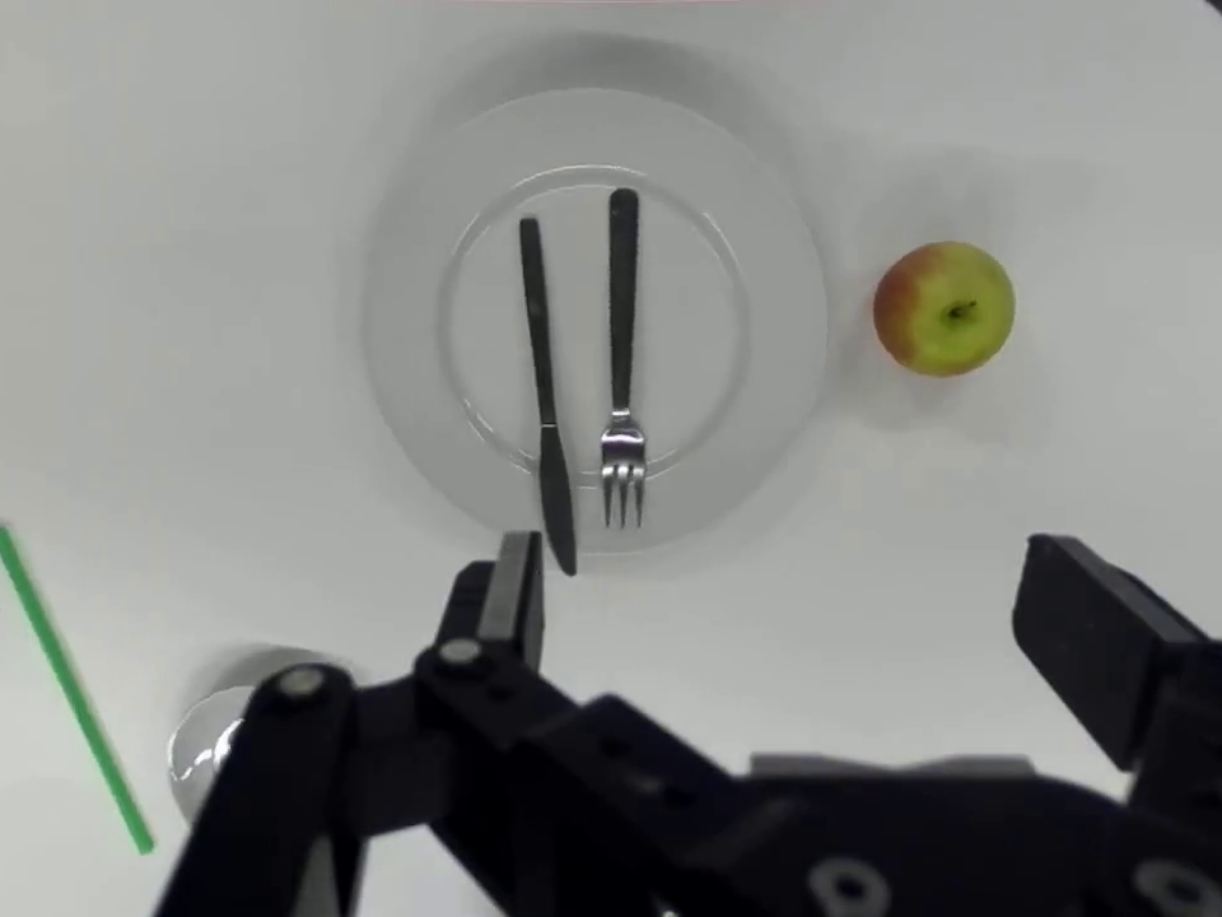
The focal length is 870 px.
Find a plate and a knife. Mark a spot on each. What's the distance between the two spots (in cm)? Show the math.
Plate: at (569, 144), depth ≈ 46.2 cm
Knife: at (551, 456), depth ≈ 50.0 cm
Gap in the image plane ≈ 16.6 cm
Depth gap = 50.0 - 46.2 = 3.8 cm
Distance = √(gap in the image plane² + depth gap²) = √(16.6² + 3.8²) = 17.0 cm
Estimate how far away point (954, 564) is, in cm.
52.0
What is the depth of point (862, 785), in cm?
8.6
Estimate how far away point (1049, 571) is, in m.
0.150
